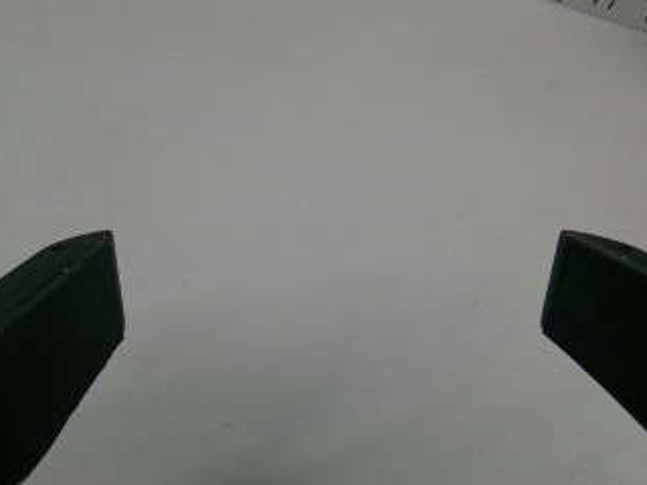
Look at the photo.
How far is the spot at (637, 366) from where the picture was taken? 77 millimeters
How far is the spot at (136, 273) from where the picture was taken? 160 millimeters
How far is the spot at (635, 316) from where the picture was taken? 77 millimeters
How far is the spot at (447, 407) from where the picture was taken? 149 millimeters
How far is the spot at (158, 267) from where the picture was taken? 164 millimeters
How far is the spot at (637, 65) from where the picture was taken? 348 millimeters
